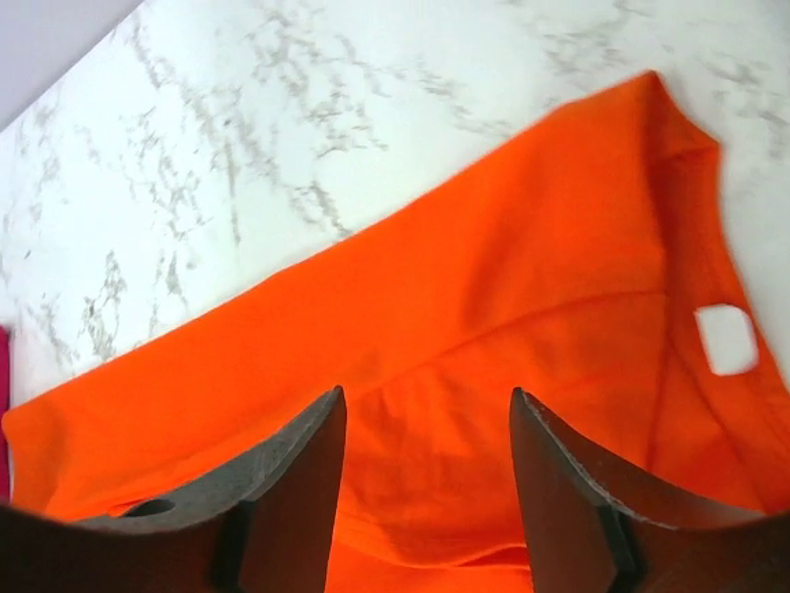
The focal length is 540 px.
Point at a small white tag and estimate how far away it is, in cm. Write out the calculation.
Location: (727, 332)
Edges: (719, 306), (737, 372)
Apparent span = √((737 - 719)² + (372 - 306)²) = 68 px
True span ≈ 2.6 cm
Depth = focal length × true span / apparent span = 540 × 2.6 / 68 = 20.6 cm
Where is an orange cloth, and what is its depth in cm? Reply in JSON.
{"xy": [550, 273], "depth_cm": 24.4}
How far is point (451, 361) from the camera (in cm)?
25.5
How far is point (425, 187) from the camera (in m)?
0.293
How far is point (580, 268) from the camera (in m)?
0.236
